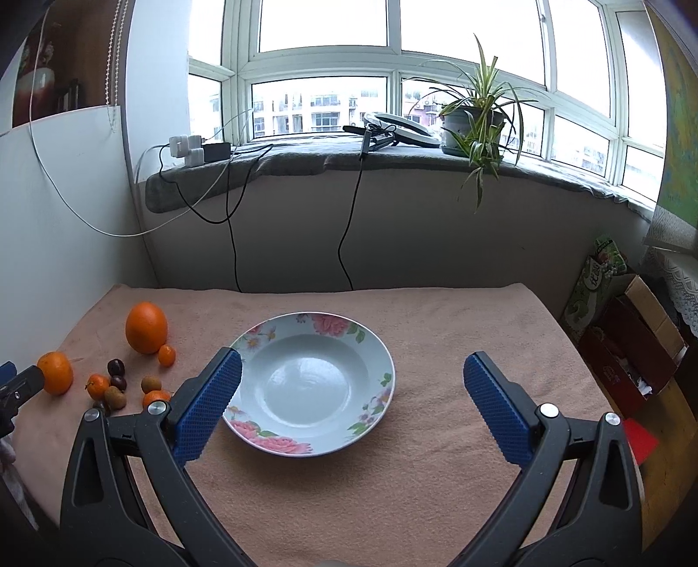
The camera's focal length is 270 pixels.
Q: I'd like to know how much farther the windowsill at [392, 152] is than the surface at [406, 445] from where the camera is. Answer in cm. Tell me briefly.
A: Depth difference is 25.1 cm.
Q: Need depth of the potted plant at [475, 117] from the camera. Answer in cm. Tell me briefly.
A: About 39.0 cm from the camera.
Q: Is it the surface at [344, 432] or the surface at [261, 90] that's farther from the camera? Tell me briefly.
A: That's the surface at [261, 90].
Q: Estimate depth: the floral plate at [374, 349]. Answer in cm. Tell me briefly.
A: 27.7 cm or so.
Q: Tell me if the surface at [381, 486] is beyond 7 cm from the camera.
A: Yes.
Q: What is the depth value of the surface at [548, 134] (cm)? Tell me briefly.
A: The camera is 102.5 cm from the surface at [548, 134].
